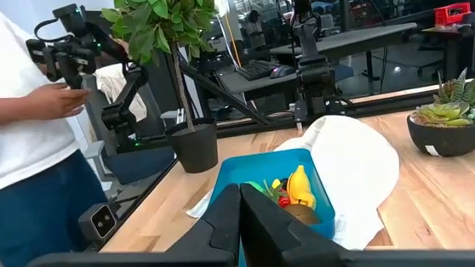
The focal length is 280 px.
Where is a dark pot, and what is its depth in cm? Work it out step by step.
Pixel: (194, 144)
Edge pixels: (175, 152), (216, 140)
Size in the image = √((216 - 175)² + (152 - 140)²) = 43 px
True size ≈ 9.4 cm
Distance = focal length · true size / size in the image = 280 · 9.4 / 43 = 61.2 cm
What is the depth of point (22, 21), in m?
2.75
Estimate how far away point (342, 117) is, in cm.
54.7
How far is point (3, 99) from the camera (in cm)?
56.8
